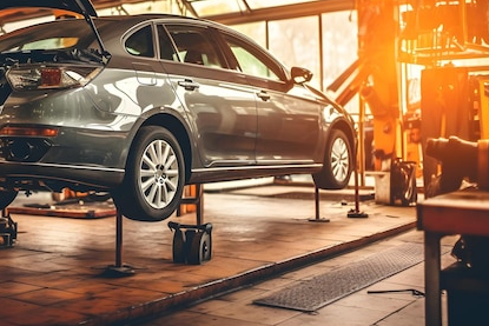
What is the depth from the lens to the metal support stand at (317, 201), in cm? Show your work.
Edges: (317, 185), (310, 222)
Physical size across the line of sight ≈ 38.8 cm
Apparent size = √((317 - 310)² + (222 - 185)²) = 38 px
Focal length ≈ 660 px
Distance = focal length · physical size / apparent size = 660 · 38.8 / 38 = 673.9 cm
